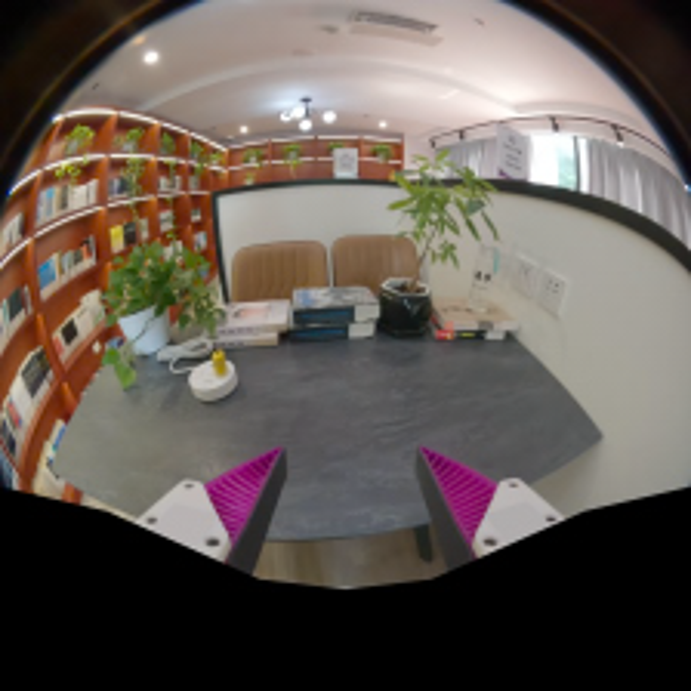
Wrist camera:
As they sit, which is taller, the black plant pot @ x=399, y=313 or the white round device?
The black plant pot
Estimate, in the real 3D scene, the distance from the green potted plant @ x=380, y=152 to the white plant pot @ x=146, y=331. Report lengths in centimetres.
About 490.0 cm
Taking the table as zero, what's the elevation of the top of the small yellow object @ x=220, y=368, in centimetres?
About 6.9 cm
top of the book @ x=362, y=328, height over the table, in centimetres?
About 3.3 cm
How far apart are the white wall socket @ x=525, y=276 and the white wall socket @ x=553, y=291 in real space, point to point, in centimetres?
About 11.2 cm
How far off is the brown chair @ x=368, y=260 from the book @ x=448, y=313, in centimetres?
About 63.1 cm
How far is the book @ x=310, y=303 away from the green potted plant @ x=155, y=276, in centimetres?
About 39.2 cm
